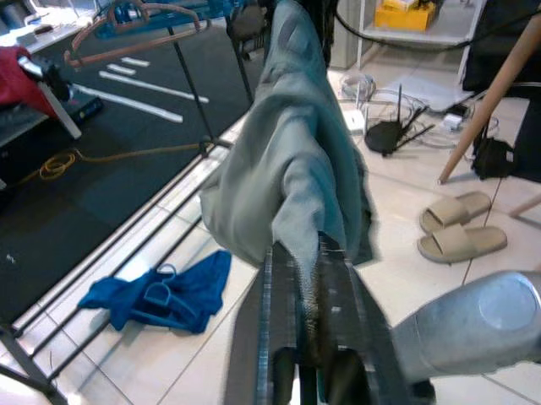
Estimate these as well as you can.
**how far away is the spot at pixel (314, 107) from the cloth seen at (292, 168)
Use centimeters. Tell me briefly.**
From the cloth seen at (292, 168) to the spot at pixel (314, 107) it is 3.9 centimeters.

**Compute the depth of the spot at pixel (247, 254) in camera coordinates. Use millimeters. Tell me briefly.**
From the lens, the spot at pixel (247, 254) is about 174 millimeters away.

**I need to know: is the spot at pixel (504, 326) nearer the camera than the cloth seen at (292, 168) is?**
no

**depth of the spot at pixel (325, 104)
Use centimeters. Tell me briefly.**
The spot at pixel (325, 104) has a depth from the camera of 14.2 centimeters.

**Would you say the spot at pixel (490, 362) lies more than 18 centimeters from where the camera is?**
yes

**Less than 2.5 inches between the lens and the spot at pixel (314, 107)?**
no

